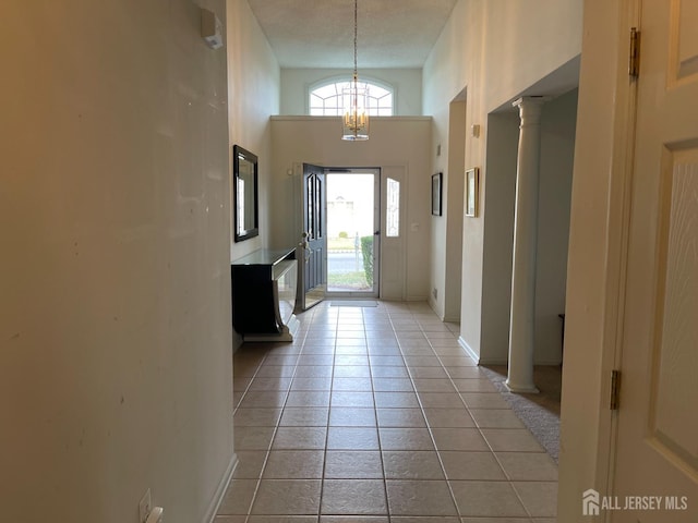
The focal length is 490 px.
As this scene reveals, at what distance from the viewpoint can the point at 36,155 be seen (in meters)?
0.96

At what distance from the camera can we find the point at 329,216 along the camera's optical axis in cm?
759

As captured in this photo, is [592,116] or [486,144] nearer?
[592,116]

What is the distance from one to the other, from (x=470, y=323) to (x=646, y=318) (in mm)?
3547

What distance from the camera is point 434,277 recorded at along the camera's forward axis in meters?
6.69

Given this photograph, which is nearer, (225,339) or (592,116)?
(592,116)

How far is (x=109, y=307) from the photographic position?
1271 mm

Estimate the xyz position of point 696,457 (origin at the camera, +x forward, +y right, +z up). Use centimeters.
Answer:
(98, 69, -39)

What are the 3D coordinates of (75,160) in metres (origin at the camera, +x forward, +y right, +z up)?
(1.11, -0.61, 0.23)

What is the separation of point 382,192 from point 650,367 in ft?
20.5

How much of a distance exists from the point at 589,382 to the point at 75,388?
136cm

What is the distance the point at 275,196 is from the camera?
274 inches

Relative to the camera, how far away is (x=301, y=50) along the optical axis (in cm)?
684

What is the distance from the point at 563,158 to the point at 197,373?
3.40 metres

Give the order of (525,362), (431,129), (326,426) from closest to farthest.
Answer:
(326,426)
(525,362)
(431,129)

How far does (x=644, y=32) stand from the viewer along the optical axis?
3.93 ft

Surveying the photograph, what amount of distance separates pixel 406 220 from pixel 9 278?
6485 mm

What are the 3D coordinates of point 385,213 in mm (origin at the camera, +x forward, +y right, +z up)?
(7348, 544, 722)

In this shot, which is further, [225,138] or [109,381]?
[225,138]

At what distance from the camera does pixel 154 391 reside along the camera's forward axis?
157cm

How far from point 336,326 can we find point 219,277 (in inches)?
137

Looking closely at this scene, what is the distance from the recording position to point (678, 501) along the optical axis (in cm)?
101

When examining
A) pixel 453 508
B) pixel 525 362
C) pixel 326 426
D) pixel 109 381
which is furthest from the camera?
pixel 525 362
